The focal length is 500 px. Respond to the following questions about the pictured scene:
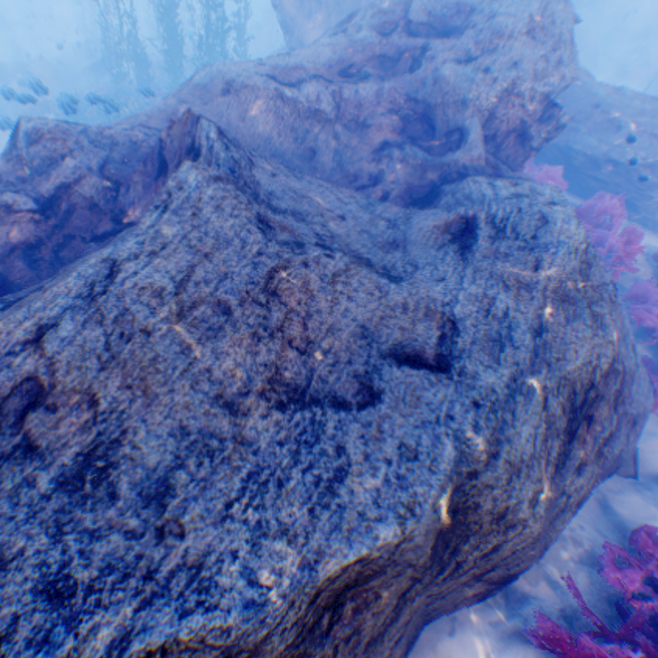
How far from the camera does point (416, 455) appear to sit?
341 centimetres

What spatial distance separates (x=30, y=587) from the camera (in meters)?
2.53

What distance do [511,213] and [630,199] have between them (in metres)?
10.1

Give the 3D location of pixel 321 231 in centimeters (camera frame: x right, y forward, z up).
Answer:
(-10, 511, 104)

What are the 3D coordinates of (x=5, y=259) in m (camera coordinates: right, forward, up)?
(-4.18, 5.96, 0.91)

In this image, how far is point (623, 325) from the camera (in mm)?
6037

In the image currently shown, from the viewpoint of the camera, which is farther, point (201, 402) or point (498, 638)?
point (498, 638)

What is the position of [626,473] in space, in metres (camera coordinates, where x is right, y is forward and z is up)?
(3.87, 7.24, -1.86)

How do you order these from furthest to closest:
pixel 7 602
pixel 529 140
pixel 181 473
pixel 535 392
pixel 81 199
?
pixel 529 140 > pixel 81 199 > pixel 535 392 > pixel 181 473 > pixel 7 602

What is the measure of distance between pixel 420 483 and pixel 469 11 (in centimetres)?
1057

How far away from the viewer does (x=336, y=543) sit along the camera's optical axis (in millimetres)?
2943

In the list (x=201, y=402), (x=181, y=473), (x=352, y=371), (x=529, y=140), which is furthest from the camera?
(x=529, y=140)

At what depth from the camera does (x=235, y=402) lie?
3.53 metres

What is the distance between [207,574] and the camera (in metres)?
2.71

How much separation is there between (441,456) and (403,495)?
1.29ft

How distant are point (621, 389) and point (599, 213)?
6.67 m

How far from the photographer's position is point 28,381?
342 cm

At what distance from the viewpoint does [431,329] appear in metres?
4.32

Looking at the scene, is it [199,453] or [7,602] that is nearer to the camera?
[7,602]

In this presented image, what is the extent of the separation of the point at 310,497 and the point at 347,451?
41 centimetres

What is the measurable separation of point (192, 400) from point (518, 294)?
117 inches

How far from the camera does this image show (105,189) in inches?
264

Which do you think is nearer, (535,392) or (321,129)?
(535,392)
